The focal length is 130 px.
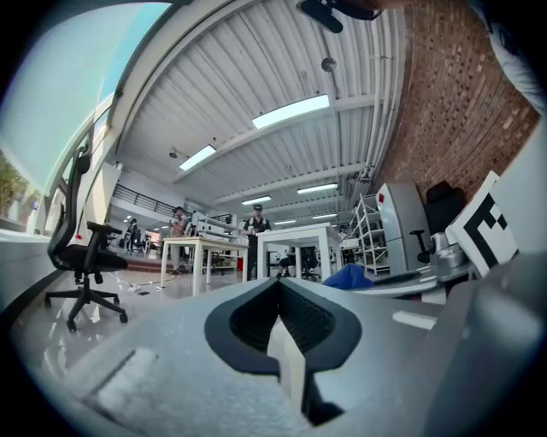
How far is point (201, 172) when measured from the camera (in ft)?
11.167

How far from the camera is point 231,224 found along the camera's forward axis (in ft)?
16.195

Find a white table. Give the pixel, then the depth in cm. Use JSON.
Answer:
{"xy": [295, 234], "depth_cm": 87.6}

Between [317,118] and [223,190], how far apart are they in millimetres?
3734

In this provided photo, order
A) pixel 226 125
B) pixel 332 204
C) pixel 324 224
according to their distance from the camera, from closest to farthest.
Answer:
1. pixel 324 224
2. pixel 226 125
3. pixel 332 204

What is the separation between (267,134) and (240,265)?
4.512 metres

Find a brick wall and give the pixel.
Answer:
(444,112)

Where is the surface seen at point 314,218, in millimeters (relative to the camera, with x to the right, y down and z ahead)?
(1540, 160, 5074)

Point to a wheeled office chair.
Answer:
(85, 255)

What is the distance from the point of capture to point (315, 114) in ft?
5.789

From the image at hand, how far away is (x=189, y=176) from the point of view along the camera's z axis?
3.468m

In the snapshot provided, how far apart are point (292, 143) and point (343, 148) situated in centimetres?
121.5

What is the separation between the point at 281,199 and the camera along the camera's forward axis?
4.949m

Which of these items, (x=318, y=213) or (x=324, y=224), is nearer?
(x=324, y=224)

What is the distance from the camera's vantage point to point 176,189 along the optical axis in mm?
3790

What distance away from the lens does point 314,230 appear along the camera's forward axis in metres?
0.812

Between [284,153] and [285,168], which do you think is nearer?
[284,153]

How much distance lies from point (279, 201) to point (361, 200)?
2.961 meters

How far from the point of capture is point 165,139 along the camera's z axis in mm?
2122

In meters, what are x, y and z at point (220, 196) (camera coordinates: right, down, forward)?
(-2.151, -0.684, 4.835)
